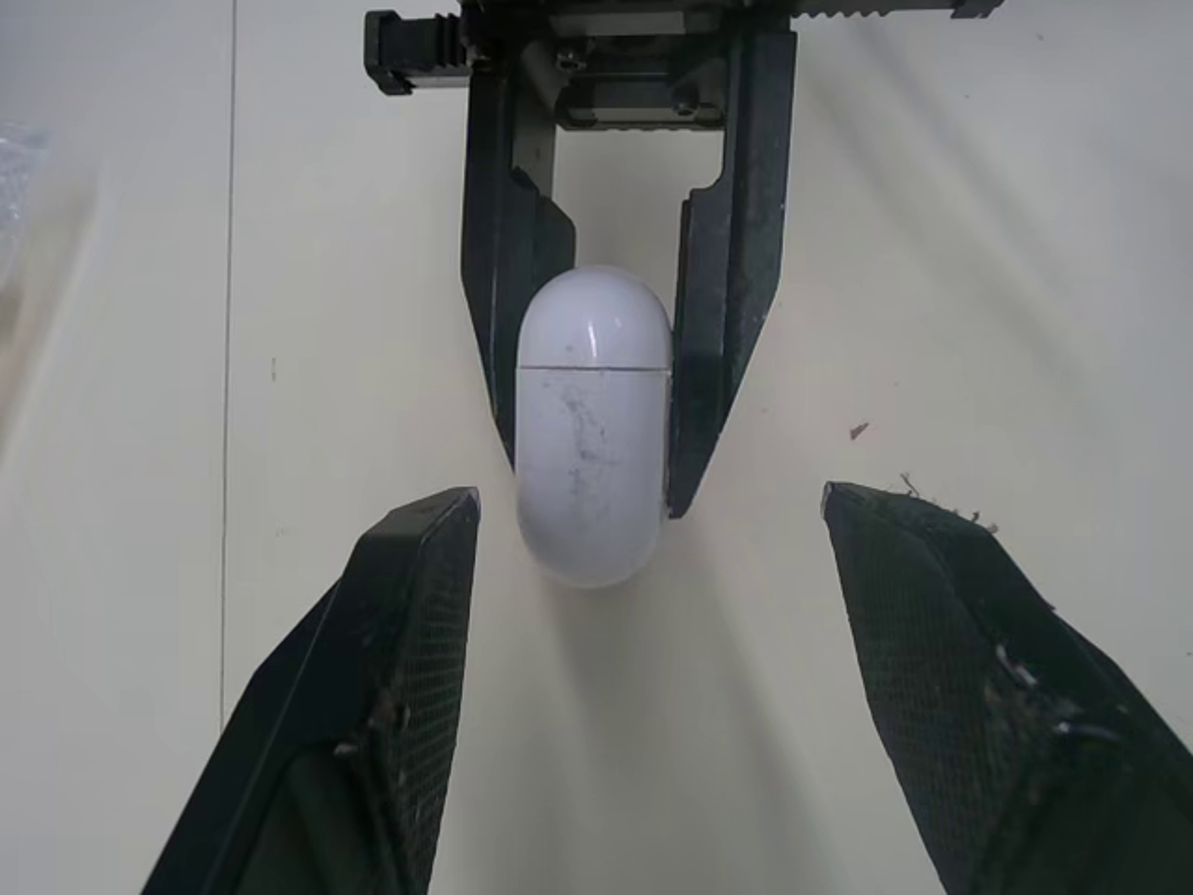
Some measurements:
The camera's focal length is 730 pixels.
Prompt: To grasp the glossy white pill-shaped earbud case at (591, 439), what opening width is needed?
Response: approximately 2.1 centimetres

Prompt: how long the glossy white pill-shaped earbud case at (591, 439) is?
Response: approximately 4.5 centimetres

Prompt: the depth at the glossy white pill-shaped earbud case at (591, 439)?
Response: approximately 9.7 centimetres

